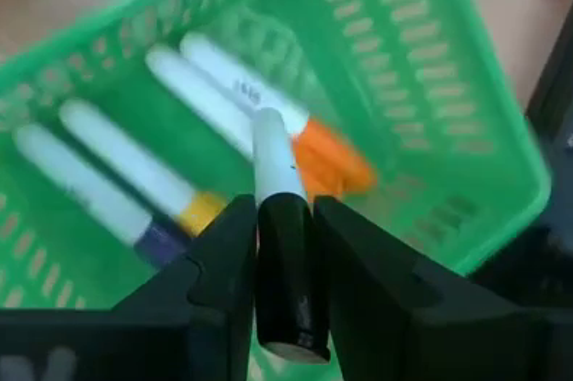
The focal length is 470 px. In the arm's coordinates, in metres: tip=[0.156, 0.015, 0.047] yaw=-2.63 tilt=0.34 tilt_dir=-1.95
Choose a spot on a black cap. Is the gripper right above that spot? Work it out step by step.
Black cap: pixel (279, 228)
Going straight down, the gripper lands at: (286, 209)
Error right in the picture ≈ -0.006 m
Error up in the picture ≈ 0.001 m
Picture right, in the arm's axes = (cos(yaw), sin(yaw)) = (cos(-2.63), sin(-2.63)) = (-0.872, -0.490)
Picture up, in the arm's axes = (-sin(yaw), cos(yaw)) = (0.490, -0.872)
Move = error right * picture right + error up * picture up = -0.006 * (-0.872, -0.490) + 0.001 * (0.490, -0.872) = (0.006, 0.002) m
Goal = tip + move = (0.156, 0.015) + (0.006, 0.002) = (0.162, 0.017) m
Length of the move = sqrt(0.006^2 + 0.002^2) = 0.006 m
Lined up (within 0.02 m)? 0.006 < 0.02, so yes
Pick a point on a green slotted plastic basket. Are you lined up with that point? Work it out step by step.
Green slotted plastic basket: pixel (411, 39)
Going straight down, the gripper lands at: (286, 209)
Error right in the picture ≈ 0.054 m
Error up in the picture ≈ 0.041 m
Picture right, in the arm's axes = (cos(yaw), sin(yaw)) = (cos(-2.63), sin(-2.63)) = (-0.872, -0.490)
Picture up, in the arm's axes = (-sin(yaw), cos(yaw)) = (0.490, -0.872)
Move = error right * picture right + error up * picture up = 0.054 * (-0.872, -0.490) + 0.041 * (0.490, -0.872) = (-0.027, -0.062) m
Goal = tip + move = (0.156, 0.015) + (-0.027, -0.062) = (0.129, -0.047) m
Length of the move = sqrt((-0.027)^2 + (-0.062)^2) = 0.068 m
Lined up (within 0.02 m)? 0.068 >= 0.02, so no
